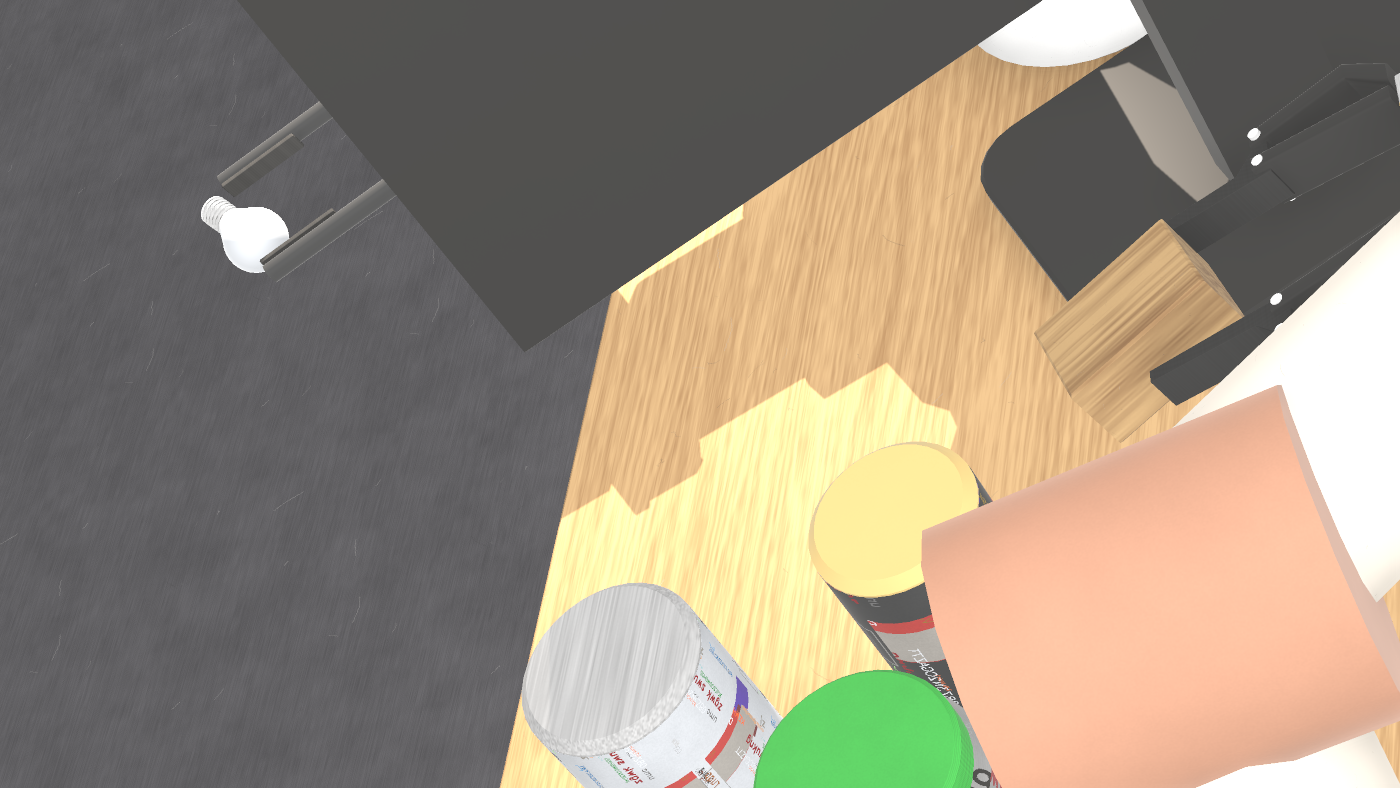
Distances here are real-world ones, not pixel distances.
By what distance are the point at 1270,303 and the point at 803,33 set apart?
8.84 inches

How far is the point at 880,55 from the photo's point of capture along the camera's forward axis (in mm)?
1218

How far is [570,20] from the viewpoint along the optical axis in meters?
1.156

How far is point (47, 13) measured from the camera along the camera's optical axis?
3.460 meters

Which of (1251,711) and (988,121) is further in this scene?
(988,121)

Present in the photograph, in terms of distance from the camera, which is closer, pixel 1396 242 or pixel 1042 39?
pixel 1396 242

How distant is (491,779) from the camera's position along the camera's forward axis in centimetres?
251.8

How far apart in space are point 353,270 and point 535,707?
1832 millimetres

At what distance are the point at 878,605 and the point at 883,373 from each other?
0.778 feet

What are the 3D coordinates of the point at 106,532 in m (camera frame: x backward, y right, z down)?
(-2.906, -0.543, 0.127)

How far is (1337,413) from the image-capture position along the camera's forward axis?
0.858 m

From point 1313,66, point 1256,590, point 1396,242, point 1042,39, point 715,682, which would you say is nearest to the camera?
point 1256,590

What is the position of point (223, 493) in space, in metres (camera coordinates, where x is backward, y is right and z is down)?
(-2.865, -0.430, 0.090)

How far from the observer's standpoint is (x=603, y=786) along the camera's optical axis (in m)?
1.169

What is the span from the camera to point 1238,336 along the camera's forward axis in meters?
1.081

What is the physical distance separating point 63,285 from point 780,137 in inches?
80.42

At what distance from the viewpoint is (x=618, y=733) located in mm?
1145
